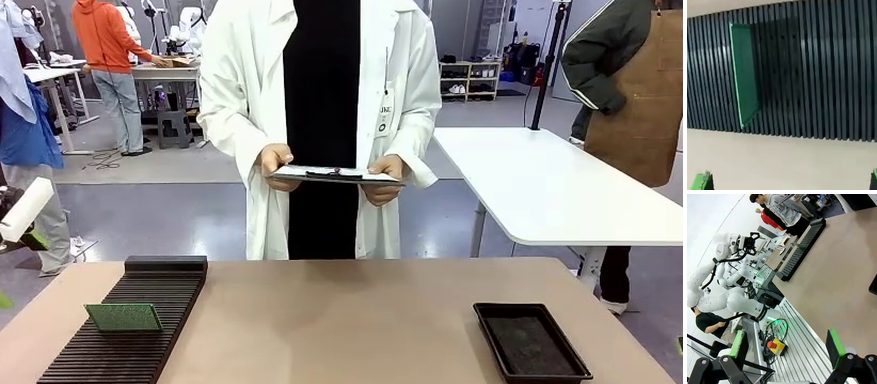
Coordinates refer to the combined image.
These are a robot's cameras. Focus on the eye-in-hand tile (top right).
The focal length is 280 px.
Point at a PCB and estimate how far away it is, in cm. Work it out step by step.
Position in the image: (744, 73)
Edges: (739, 24), (750, 122)
Apparent size = √((750 − 739)² + (122 − 24)²) = 99 px
True size ≈ 12.6 cm
Distance = focal length × true size ÷ apparent size = 280 × 12.6 ÷ 99 = 35.6 cm
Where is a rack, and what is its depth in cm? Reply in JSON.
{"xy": [856, 64], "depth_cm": 32.2}
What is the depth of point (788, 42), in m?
0.350
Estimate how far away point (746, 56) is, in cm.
34.5
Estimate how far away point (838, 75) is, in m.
0.334
